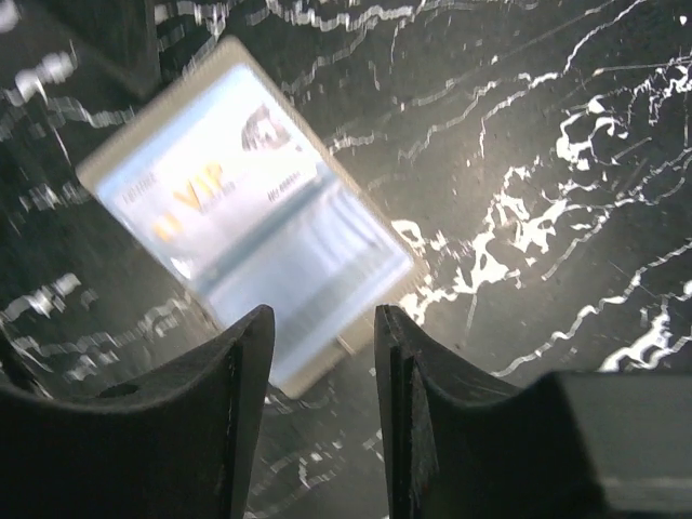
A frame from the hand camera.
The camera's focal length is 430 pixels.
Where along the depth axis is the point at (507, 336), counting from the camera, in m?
0.246 m.
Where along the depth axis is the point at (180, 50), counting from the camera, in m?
0.215 m.
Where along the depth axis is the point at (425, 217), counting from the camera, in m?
0.236 m.
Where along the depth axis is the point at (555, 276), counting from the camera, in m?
0.247 m.
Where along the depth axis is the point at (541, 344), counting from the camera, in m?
0.249 m.
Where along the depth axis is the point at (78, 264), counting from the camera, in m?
0.217 m.
